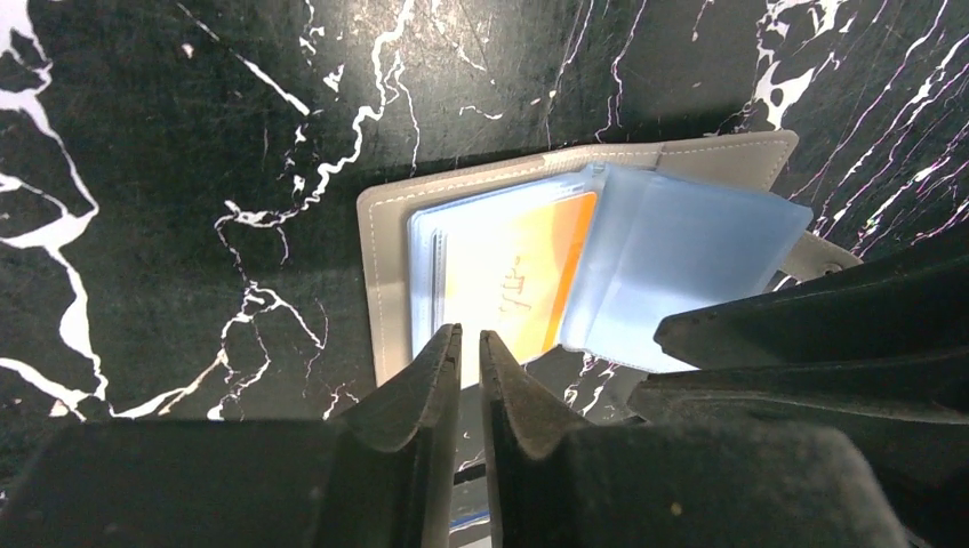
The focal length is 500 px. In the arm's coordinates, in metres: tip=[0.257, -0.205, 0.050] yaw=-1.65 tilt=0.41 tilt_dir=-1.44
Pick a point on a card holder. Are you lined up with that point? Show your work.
Card holder: at (731, 160)
Going straight down, the gripper lands at: (441, 287)
Gap right in the picture ≈ 0.118 m
Gap up in the picture ≈ 0.019 m
Picture right, in the arm's axes = (cos(yaw), sin(yaw)) = (cos(-1.65), sin(-1.65)) = (-0.079, -0.997)
Picture up, in the arm's axes = (-sin(yaw), cos(yaw)) = (0.997, -0.079)
Move = gap right × picture right + gap up × picture up = 0.118 × (-0.079, -0.997) + 0.019 × (0.997, -0.079) = (0.010, -0.119) m
Target = tip + move = (0.257, -0.205) + (0.010, -0.119) = (0.267, -0.324) m
Distance to move = √(0.010² + (-0.119)²) = 0.119 m
Lined up (within 0.02 m)? 0.119 ≥ 0.02, so no
